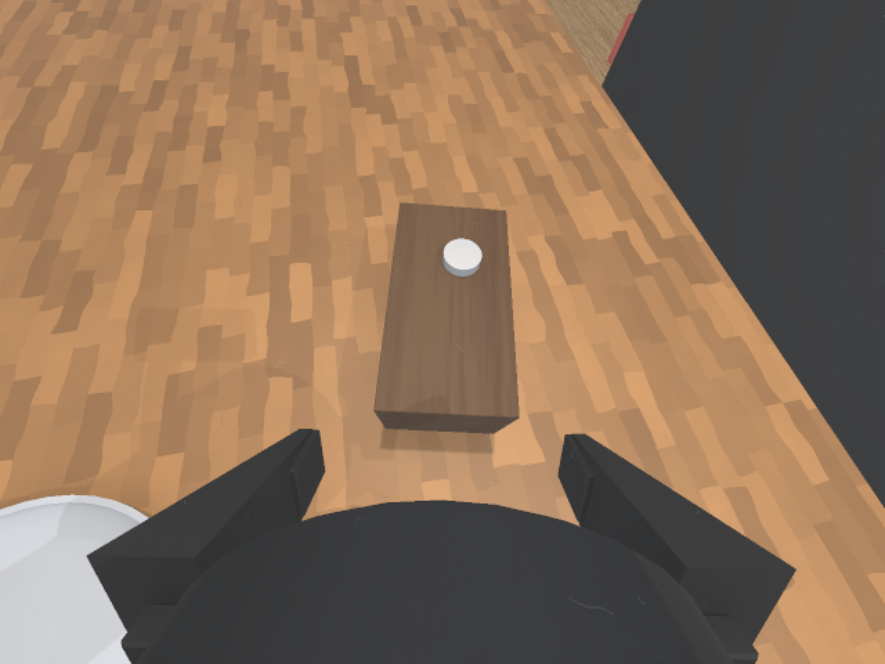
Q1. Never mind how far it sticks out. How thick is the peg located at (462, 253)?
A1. 25 millimeters.

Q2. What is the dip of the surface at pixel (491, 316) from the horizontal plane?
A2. 0°.

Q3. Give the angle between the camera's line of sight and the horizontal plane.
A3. 65°.

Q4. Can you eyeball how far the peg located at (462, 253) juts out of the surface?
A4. 7 millimeters.

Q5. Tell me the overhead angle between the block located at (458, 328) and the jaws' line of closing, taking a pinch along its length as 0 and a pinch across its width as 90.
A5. 89°.

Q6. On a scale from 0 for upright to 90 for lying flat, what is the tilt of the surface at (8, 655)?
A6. 90°.

